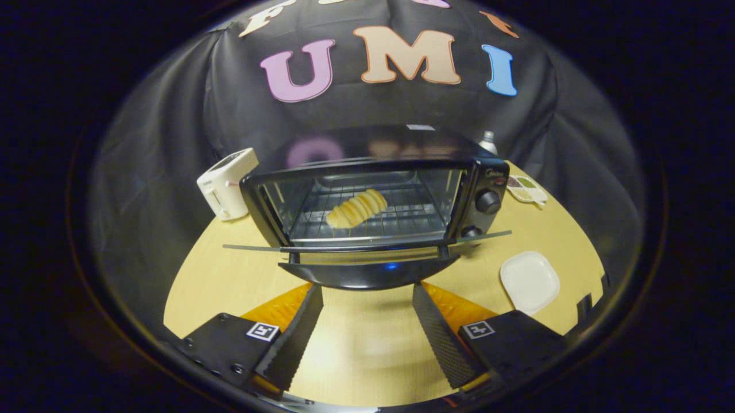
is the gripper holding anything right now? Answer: no, the gripper is open and there's nothing between its fingers.
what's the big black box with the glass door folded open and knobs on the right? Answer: it's a toaster oven.
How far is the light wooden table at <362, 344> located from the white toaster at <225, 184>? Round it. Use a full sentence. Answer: As the crow flies, the light wooden table at <362, 344> to the white toaster at <225, 184> is 47 cm.
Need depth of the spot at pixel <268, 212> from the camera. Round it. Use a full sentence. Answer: The distance between the lens and the spot at pixel <268, 212> is 21 cm.
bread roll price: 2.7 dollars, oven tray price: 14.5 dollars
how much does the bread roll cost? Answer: 2.7 dollars
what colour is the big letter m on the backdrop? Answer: the letter m is a peachy tan colour.
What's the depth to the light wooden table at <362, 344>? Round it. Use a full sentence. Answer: From where the picture was taken, the light wooden table at <362, 344> is about 19 cm away.
